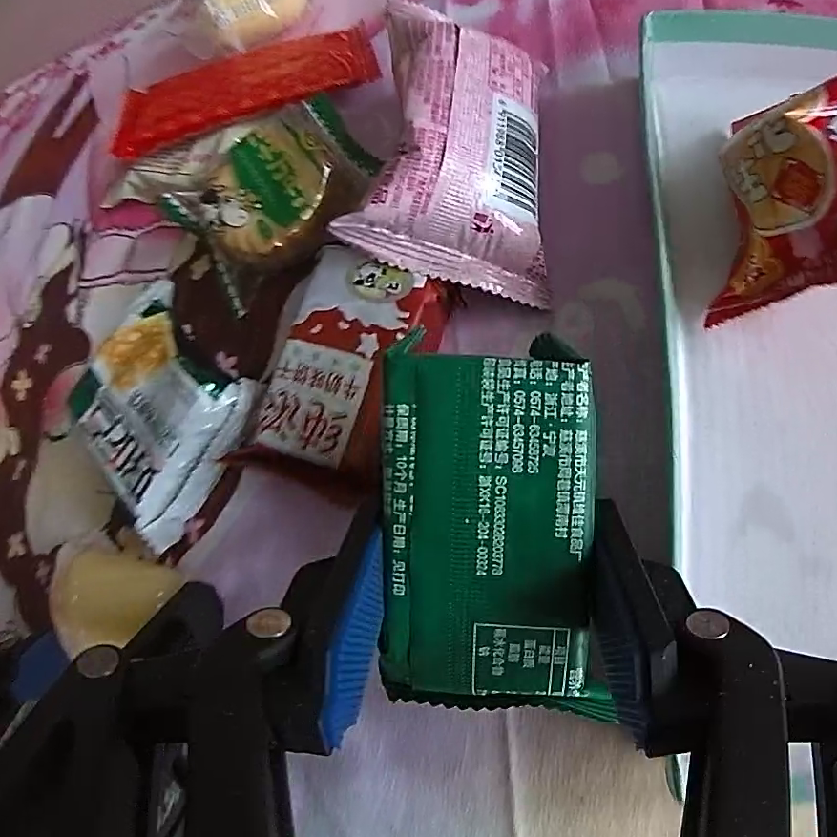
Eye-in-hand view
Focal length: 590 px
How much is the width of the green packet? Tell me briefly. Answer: Around 39 millimeters, I'd say.
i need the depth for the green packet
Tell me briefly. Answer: 103 millimeters.
